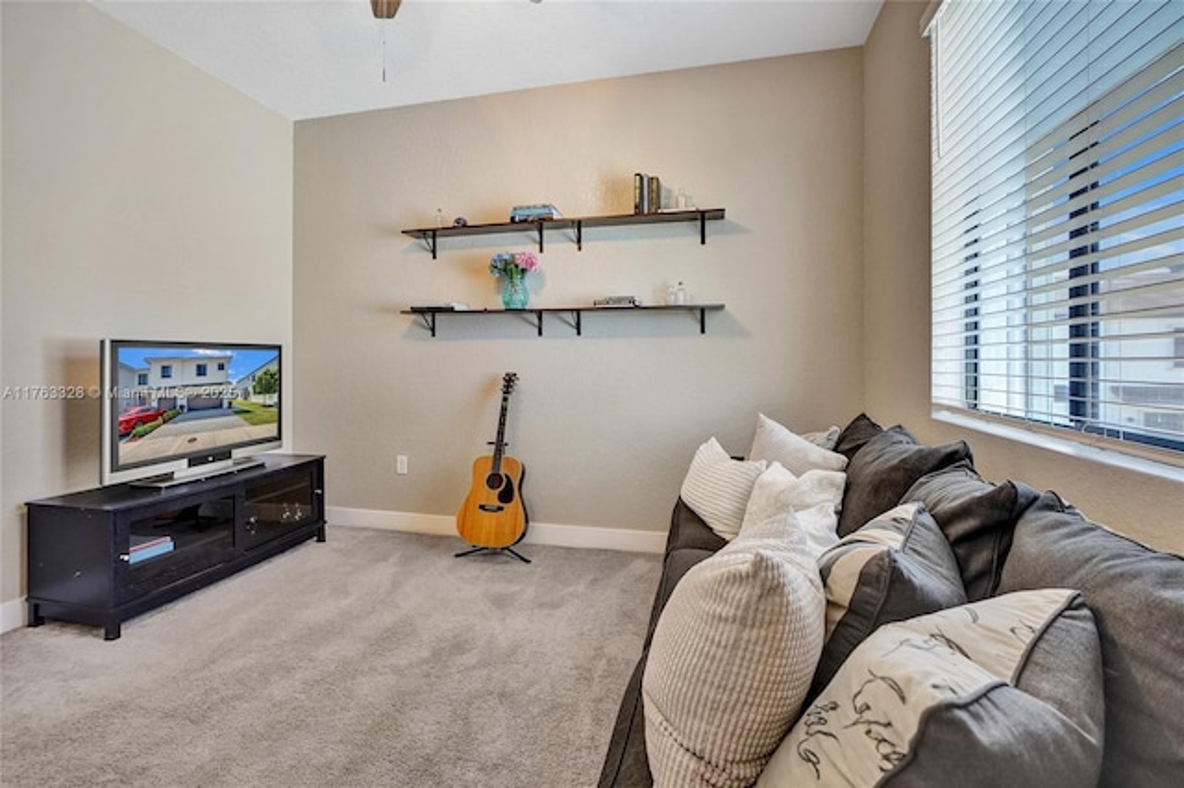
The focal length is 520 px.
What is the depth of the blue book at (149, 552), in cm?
226.0
